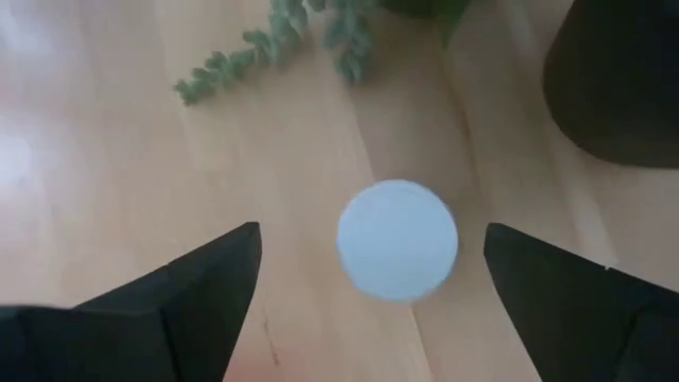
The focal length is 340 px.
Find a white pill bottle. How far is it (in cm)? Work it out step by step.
Location: (398, 239)
Edge pixels: (336, 240), (457, 240)
Span in the image = 457 - 336 = 121 px
Real span ≈ 3.1 cm
Distance from the camera = focal length · real span / span in the image = 340 · 3.1 / 121 = 8.7 cm
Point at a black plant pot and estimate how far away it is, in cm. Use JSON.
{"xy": [622, 73], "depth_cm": 10.5}
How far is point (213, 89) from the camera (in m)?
0.18
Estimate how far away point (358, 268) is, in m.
0.09
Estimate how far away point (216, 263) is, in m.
0.08
